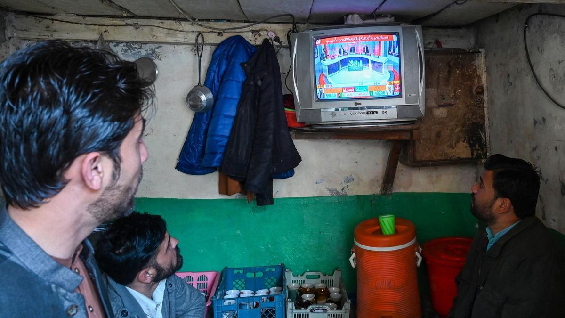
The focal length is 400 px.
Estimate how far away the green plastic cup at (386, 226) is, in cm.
260.4
